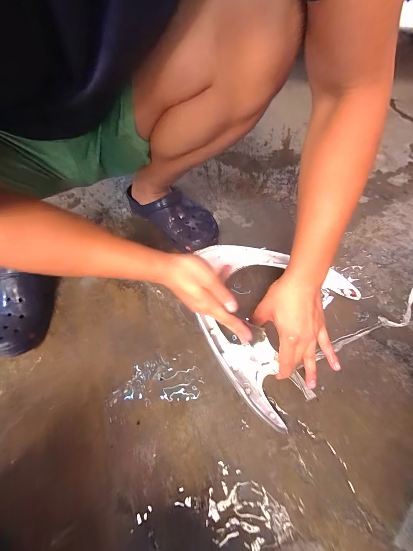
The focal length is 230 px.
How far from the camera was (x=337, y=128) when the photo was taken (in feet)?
0.857

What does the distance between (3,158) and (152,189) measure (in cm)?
23.8

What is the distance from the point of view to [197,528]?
1.044ft

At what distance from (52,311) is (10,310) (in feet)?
0.231

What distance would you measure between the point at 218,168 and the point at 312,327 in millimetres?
554

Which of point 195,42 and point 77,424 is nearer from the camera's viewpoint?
point 195,42

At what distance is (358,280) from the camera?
50.5 centimetres

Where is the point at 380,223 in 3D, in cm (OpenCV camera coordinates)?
(44.2, -13.3, 58.1)

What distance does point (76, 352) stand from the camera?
443 millimetres

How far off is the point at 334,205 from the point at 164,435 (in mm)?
426

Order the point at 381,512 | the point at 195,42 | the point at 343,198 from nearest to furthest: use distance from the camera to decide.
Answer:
the point at 195,42, the point at 343,198, the point at 381,512

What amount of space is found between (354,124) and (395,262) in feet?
1.327

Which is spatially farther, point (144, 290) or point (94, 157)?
point (144, 290)

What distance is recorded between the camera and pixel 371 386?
39.3cm

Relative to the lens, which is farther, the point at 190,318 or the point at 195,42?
the point at 190,318

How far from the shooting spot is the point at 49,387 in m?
0.415

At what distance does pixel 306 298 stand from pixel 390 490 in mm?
302

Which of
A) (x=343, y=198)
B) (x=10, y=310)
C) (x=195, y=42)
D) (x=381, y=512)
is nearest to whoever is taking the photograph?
(x=195, y=42)

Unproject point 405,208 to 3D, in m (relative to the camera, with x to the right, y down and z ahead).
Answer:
(0.529, -0.179, 0.607)

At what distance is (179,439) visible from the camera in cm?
36.8

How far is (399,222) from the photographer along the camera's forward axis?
58.8cm

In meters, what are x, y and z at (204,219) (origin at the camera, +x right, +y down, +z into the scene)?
(-0.004, -0.132, 0.539)

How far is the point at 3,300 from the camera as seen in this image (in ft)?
1.439
